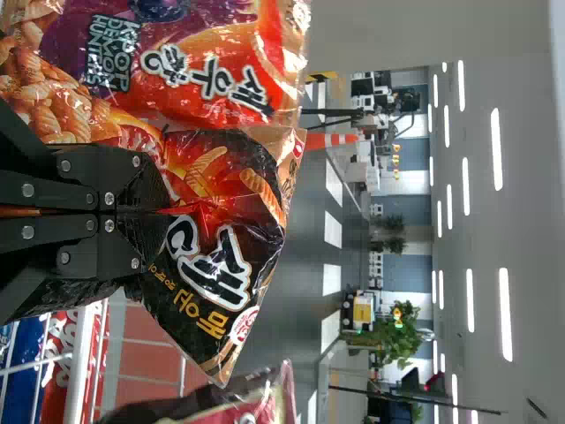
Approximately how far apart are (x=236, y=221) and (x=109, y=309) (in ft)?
0.696

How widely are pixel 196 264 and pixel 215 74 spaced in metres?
0.151

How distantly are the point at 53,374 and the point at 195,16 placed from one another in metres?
0.296

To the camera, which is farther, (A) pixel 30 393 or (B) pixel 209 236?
(A) pixel 30 393

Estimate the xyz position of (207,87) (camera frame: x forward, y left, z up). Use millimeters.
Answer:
(247, 56, 88)

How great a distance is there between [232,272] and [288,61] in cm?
18.5

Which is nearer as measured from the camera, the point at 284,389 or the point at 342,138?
the point at 284,389

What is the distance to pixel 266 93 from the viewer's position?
10.29 inches

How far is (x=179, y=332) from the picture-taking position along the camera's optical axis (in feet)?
0.522

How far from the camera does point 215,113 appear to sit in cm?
24.8

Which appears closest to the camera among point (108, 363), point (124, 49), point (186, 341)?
point (186, 341)

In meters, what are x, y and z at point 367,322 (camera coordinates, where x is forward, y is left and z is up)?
(6.324, -1.479, -2.062)

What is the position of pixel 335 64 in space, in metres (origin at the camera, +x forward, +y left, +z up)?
(2.061, -0.294, 0.869)

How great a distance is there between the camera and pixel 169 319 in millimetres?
159

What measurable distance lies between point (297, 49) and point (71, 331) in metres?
0.298

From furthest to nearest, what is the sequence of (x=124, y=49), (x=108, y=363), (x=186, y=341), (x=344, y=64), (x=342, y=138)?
1. (x=342, y=138)
2. (x=344, y=64)
3. (x=108, y=363)
4. (x=124, y=49)
5. (x=186, y=341)

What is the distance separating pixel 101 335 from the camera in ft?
0.973

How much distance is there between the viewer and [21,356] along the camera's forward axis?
0.254 m

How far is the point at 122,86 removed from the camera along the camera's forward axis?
0.236 meters

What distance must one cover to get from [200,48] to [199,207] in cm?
14.1

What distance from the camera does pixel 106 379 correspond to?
298 mm

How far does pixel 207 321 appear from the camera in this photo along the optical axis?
159mm

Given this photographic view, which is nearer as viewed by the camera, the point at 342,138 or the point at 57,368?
the point at 57,368
